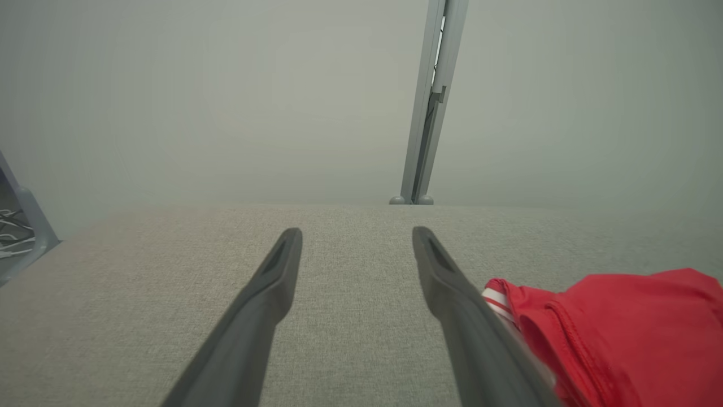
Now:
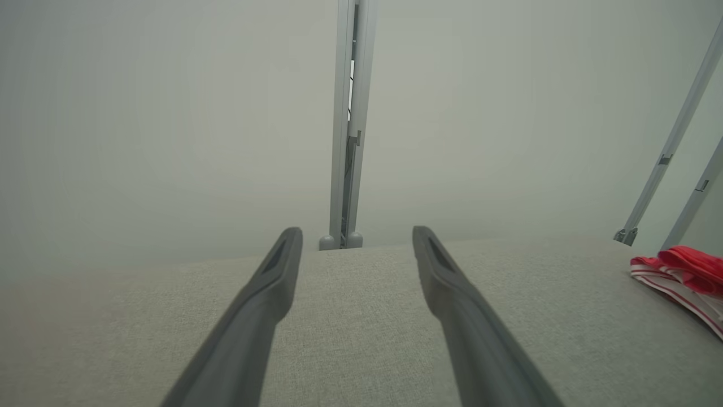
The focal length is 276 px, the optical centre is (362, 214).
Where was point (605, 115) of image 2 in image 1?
out of view
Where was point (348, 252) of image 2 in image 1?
[432, 204]
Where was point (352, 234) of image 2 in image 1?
[423, 196]
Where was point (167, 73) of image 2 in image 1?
[264, 24]
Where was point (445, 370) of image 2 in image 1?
hidden
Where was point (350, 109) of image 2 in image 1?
[436, 66]
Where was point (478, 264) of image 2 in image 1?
[572, 228]
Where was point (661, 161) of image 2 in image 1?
out of view
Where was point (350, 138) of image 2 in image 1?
[433, 94]
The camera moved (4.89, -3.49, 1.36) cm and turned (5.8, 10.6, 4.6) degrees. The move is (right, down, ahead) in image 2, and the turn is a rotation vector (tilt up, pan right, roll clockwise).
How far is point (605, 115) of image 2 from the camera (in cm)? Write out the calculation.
Match in image 1: out of view, so can't triangulate
Estimated depth ≈ 76.2 cm
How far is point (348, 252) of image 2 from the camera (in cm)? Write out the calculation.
Match in image 1: (432, 204)
Lens distortion: small
Corrected for the turn = (432, 204) rotated by (-5.8, -10.6, -4.6) degrees = (380, 228)
Shift in x = 380 - 348 = 32 px
Pixels from centre = 380 - 362 = 18 px
Depth = (focal length × move right - pixels from centre × move ahead) / shift = (276 × 4.89 - 18 × 1.36) / 32 = (1349.64 - 24.48) / 32 = 1325.16 / 32 = 41.4 cm
